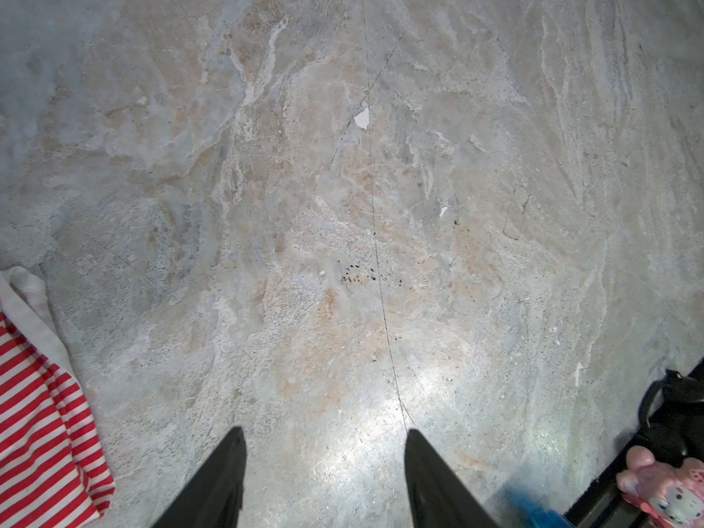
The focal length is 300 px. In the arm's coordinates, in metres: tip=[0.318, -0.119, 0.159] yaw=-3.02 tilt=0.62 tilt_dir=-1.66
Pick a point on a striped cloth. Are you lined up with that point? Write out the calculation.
Striped cloth: at (5, 457)
Spot straight below the gripper: (293, 362)
Offset right in the image ≈ -0.180 m
Offset up in the image ≈ -0.045 m
Image right, in the arm's axes = (cos(yaw), sin(yaw)) = (cos(-3.02), sin(-3.02)) = (-0.993, -0.121)
Image up, in the arm's axes = (-sin(yaw), cos(yaw)) = (0.121, -0.993)
Move = offset right × image right + offset up × image up = -0.180 × (-0.993, -0.121) + (-0.045) × (0.121, -0.993) = (0.173, 0.066) m
New position = tip + move = (0.318, -0.119) + (0.173, 0.066) = (0.491, -0.053) m
Distance to move = √(0.173² + 0.066²) = 0.185 m
Lined up (within 0.02 m)? 0.185 ≥ 0.02, so no
